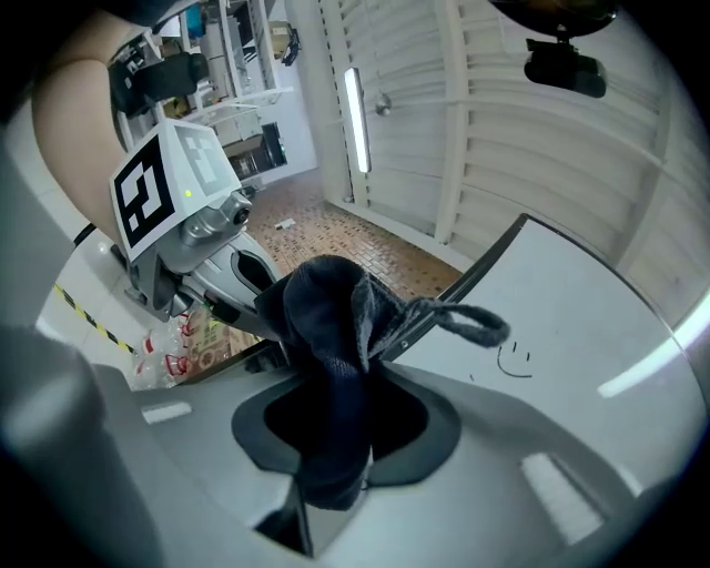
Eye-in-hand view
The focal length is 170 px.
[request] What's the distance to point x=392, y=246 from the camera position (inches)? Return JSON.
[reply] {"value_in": 64.3}
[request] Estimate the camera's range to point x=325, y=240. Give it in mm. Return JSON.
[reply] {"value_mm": 1917}
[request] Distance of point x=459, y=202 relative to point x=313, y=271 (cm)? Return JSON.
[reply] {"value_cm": 175.9}
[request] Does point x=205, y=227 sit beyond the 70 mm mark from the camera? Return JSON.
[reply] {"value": true}
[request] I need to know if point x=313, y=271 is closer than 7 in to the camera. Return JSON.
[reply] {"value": true}
